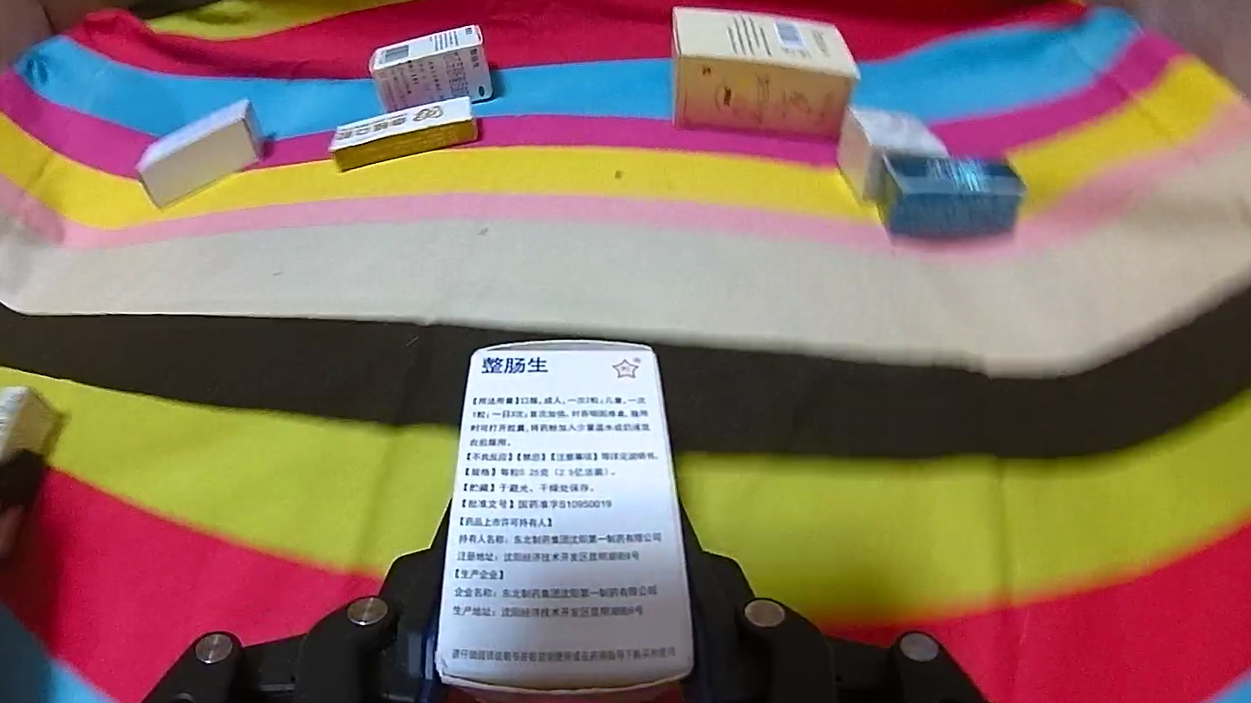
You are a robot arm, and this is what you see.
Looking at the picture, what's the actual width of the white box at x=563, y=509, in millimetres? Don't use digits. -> thirty-nine millimetres
